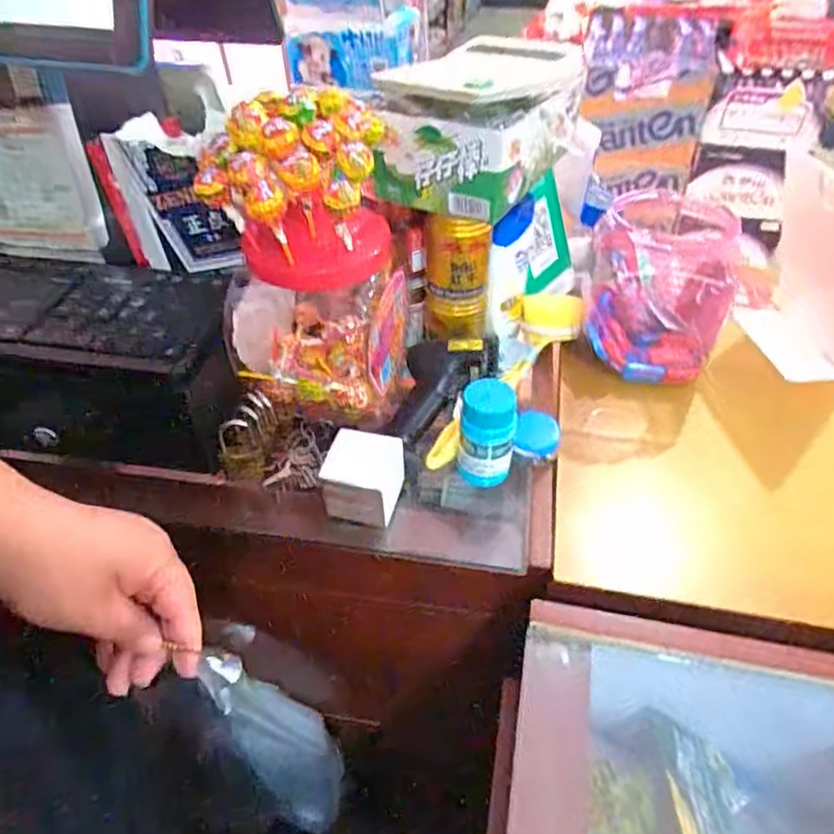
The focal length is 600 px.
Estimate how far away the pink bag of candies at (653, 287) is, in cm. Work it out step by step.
Edges: (662, 189), (662, 383)
Physical size ≈ 19.8 cm
Apparent size = 383 - 189 = 194 px
Depth = focal length * physical size / apparent size = 600 * 19.8 / 194 = 61.2 cm
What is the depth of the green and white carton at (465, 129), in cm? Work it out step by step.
Edges: (372, 80), (584, 80)
Physical size ≈ 19.8 cm
Apparent size = 584 - 372 = 212 px
Depth = focal length * physical size / apparent size = 600 * 19.8 / 212 = 56.0 cm
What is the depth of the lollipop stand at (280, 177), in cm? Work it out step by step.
Edges: (302, 86), (303, 292)
Physical size ≈ 16.0 cm
Apparent size = sqrt((303 - 302)^2 + (292 - 86)^2) = 206 px
Depth = focal length * physical size / apparent size = 600 * 16.0 / 206 = 46.6 cm
